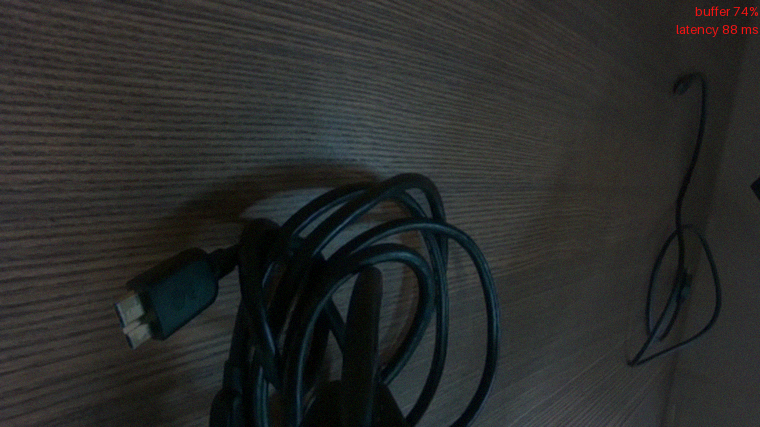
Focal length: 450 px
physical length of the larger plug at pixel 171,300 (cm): 2.6
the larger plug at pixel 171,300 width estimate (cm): 1.6
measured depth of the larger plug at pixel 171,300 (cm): 11.0
